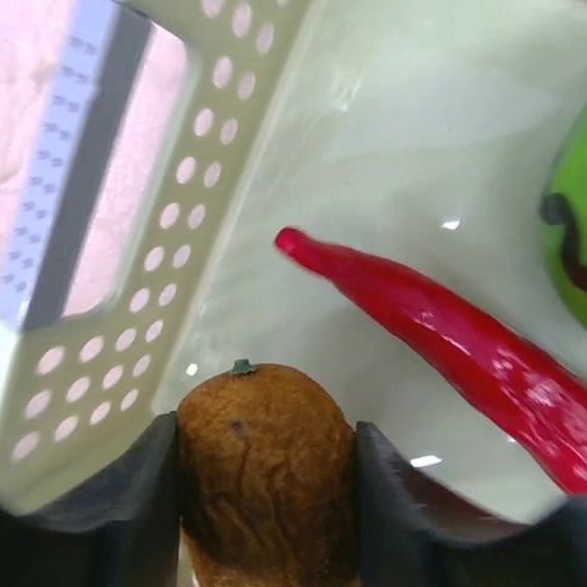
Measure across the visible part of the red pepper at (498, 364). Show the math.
True size ≈ 2.3 cm
Opposite edges: (470, 402), (519, 337)
Size in pixels = √((519 - 470)² + (402 - 337)²) = 81 px
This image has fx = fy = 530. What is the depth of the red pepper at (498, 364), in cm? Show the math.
Distance = focal length · true size / size in pixels = 530 · 2.3 / 81 = 15.0 cm
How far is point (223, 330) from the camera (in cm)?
20.3
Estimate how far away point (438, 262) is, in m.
0.173
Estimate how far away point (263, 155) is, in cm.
18.4
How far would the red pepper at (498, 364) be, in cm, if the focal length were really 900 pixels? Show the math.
Distance = focal length · true size / size in pixels = 900 · 2.3 / 81 = 25.6 cm
